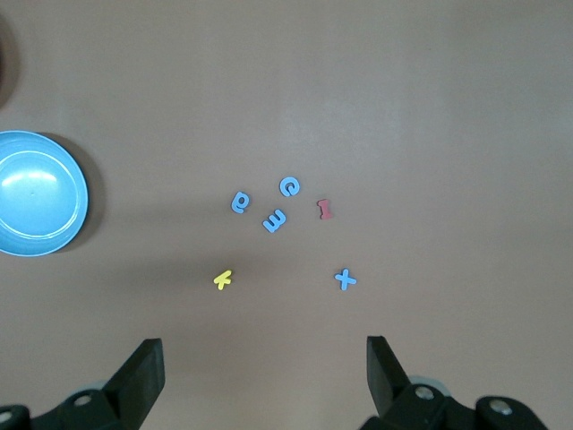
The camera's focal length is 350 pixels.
range to the point at [221, 251] (metres): 0.59
the point at [498, 356] distance from lens (metres): 0.63
the point at [49, 198] camera range (metres): 0.56
the point at [323, 61] to the point at [49, 198] dist (metres): 0.49
the point at [457, 211] z distance from camera (metres): 0.59
real distance the point at [159, 268] to the point at [221, 251] (metres): 0.11
the point at [407, 302] depth value (metres): 0.61
